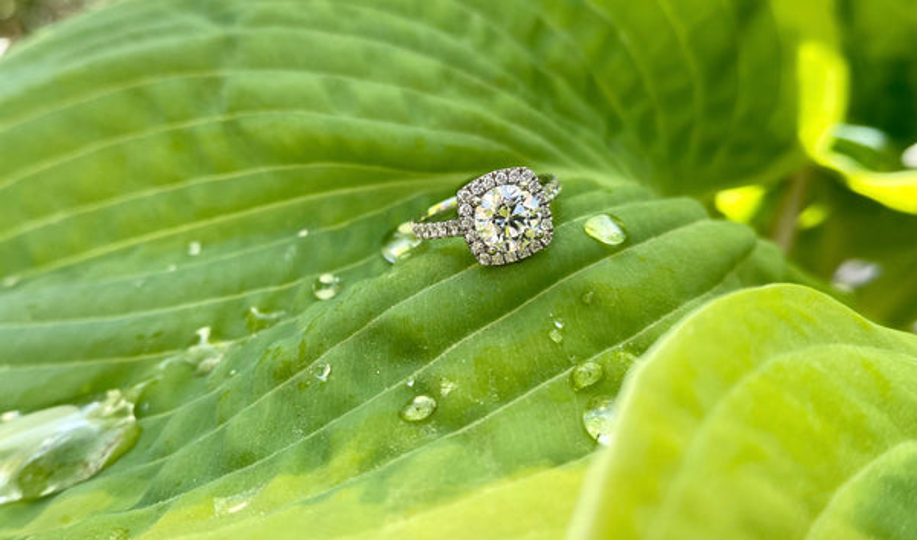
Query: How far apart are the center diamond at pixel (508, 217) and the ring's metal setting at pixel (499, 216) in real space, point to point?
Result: 0.3 cm
